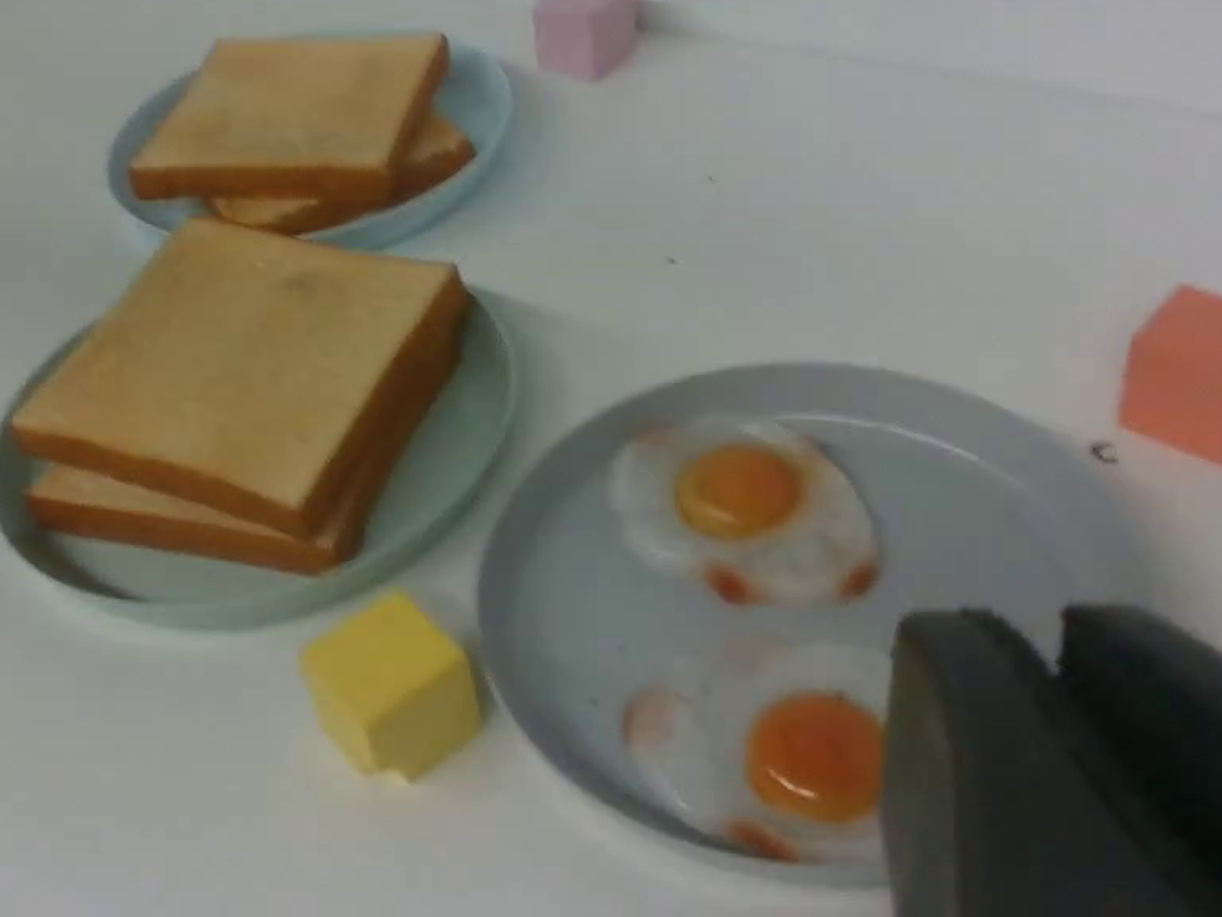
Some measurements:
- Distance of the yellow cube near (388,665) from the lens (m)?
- about 0.392 meters
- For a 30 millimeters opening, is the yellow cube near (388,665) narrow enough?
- no
